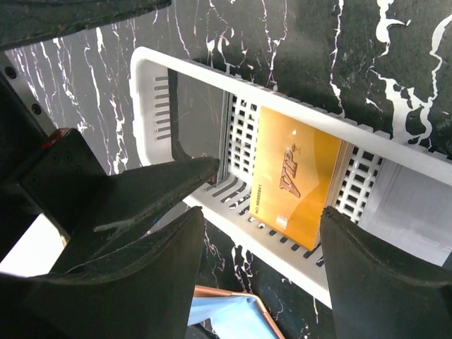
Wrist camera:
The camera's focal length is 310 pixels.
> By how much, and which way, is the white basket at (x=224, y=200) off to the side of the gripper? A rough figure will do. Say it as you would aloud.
Left three centimetres.
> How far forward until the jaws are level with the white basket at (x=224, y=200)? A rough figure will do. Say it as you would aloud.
Five centimetres.
